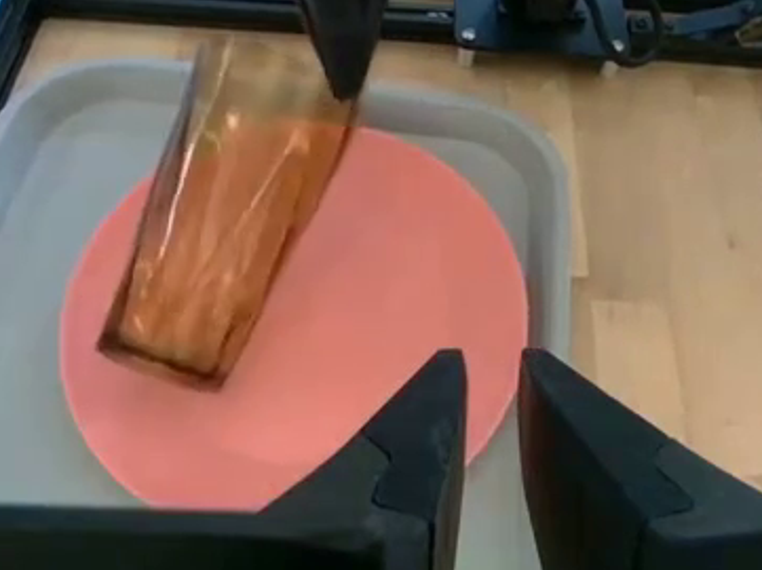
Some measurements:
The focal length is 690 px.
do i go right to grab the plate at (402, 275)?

No.

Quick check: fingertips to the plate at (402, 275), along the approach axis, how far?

27.6 cm in the pointing direction.

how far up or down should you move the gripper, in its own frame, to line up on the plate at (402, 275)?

Move the gripper 8.9 cm down.

